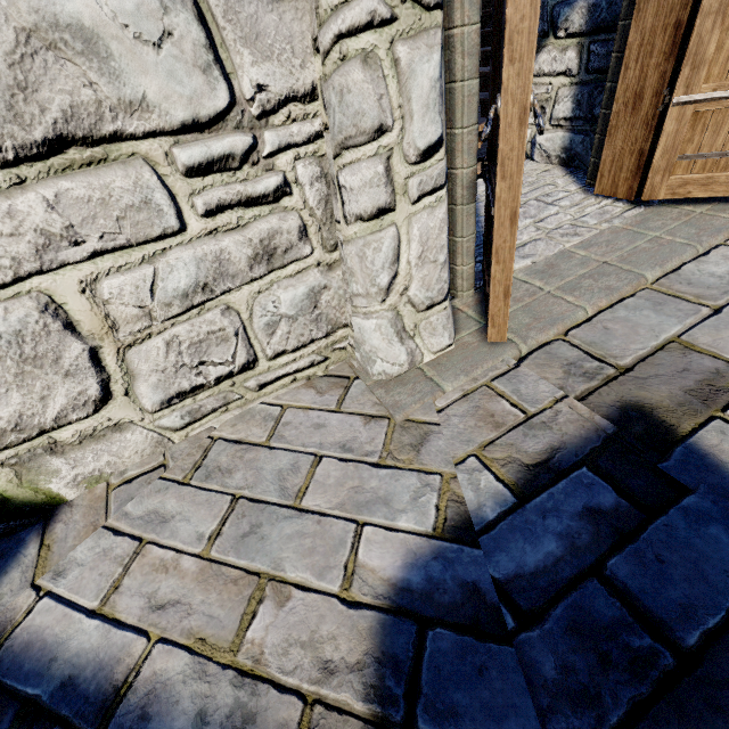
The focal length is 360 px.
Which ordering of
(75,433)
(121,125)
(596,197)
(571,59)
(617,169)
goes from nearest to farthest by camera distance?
1. (121,125)
2. (75,433)
3. (617,169)
4. (596,197)
5. (571,59)

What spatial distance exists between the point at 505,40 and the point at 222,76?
949 mm

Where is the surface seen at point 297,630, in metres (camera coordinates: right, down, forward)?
(-0.22, 0.89, 1.22)

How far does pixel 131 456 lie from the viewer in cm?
186

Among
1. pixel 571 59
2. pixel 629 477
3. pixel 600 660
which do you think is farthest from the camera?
pixel 571 59

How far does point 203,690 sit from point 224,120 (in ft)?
6.31

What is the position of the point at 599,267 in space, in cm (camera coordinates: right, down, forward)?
(159, -66, 247)

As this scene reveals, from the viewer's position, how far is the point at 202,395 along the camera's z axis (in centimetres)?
188

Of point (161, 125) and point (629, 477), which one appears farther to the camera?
point (629, 477)

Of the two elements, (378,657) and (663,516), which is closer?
(378,657)

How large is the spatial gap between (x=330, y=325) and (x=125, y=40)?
1.32 m

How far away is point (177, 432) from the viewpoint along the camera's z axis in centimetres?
192

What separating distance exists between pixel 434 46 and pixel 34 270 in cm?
163

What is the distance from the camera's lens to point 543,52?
12.3 ft

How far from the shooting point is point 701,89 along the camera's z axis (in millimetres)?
2398

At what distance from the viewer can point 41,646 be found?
131cm

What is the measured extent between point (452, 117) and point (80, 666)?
268cm

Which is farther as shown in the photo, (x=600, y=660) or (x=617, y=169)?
(x=617, y=169)

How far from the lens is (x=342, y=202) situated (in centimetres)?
160

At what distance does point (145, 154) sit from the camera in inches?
50.3

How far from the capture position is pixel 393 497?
1.51 meters

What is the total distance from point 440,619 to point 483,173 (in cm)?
213

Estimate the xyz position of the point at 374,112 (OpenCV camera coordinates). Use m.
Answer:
(0.03, -0.91, 1.31)
